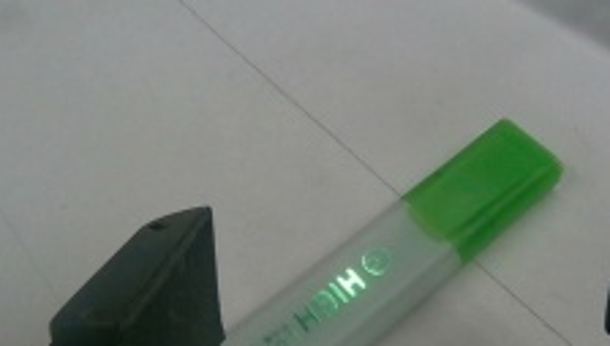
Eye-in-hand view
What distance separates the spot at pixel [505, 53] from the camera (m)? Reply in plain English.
The spot at pixel [505, 53] appears at a camera distance of 0.191 meters.
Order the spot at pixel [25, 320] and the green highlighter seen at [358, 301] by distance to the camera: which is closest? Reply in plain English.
In the comparison between the spot at pixel [25, 320] and the green highlighter seen at [358, 301], the closer to the camera is the green highlighter seen at [358, 301].
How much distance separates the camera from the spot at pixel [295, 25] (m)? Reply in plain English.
The spot at pixel [295, 25] lies at roughly 0.212 meters from the camera.
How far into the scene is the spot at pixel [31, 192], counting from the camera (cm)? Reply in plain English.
The distance between the lens and the spot at pixel [31, 192] is 19.3 centimeters.
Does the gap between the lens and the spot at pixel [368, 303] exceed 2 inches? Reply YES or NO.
YES.
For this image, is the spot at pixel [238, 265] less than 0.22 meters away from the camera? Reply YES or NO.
YES.
